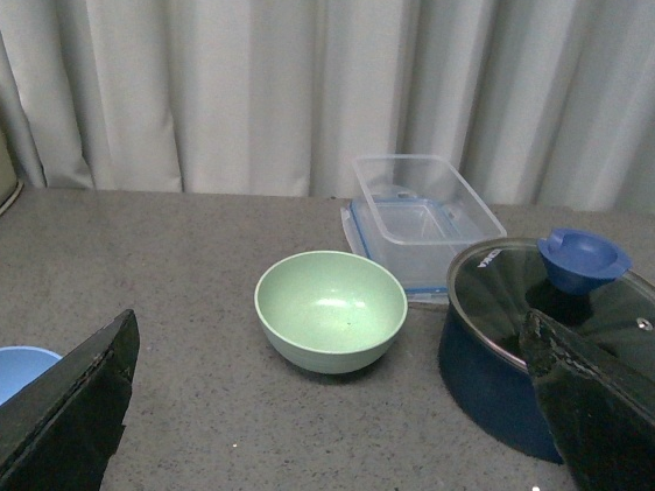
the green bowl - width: 13.2 cm.
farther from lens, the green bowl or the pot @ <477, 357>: The green bowl.
